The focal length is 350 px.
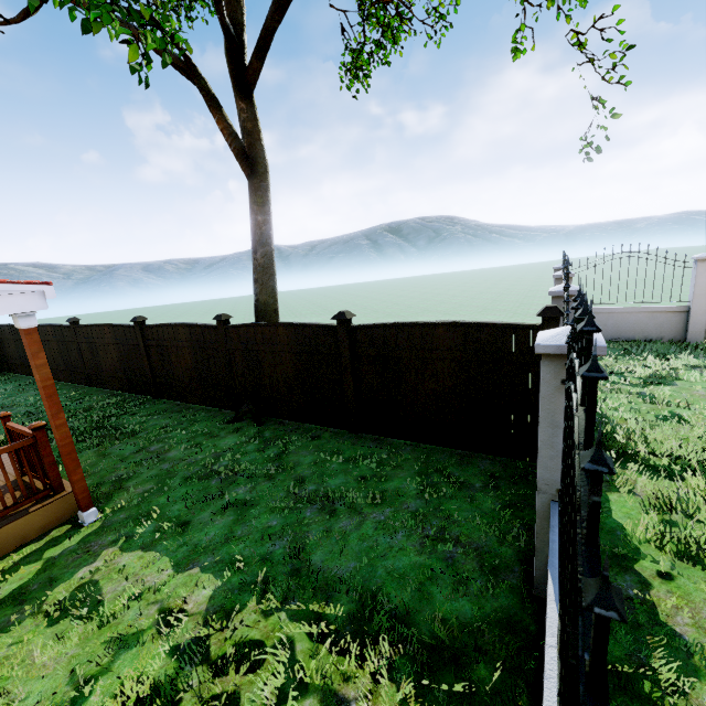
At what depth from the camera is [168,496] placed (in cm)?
505

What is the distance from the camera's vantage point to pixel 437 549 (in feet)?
12.3

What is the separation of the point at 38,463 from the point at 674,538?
752cm

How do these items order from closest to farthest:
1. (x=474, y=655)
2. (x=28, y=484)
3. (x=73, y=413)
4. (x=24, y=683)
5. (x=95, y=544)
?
(x=474, y=655) → (x=24, y=683) → (x=95, y=544) → (x=28, y=484) → (x=73, y=413)

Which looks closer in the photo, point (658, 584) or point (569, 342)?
point (569, 342)

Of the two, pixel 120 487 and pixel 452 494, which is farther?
pixel 120 487

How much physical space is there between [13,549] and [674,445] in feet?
28.7

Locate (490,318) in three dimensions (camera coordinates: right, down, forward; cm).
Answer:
(676, -171, 1738)

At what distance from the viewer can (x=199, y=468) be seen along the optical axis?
585cm

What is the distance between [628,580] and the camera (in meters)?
3.21

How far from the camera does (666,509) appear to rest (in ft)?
12.9

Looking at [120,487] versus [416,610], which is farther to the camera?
[120,487]

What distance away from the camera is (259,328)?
7055 mm

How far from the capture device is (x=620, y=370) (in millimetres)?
8109

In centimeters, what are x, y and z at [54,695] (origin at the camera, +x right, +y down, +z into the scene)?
(-233, 267, 275)

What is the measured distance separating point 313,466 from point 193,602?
2428mm

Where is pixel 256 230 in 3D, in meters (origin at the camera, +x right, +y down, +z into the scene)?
(-1.97, -2.50, 7.19)

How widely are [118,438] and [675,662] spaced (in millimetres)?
8501

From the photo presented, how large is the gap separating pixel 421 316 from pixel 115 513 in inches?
692

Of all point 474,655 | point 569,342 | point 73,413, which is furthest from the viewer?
point 73,413

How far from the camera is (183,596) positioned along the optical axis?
338cm

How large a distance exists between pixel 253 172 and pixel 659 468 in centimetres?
826

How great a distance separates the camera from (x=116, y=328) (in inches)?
383
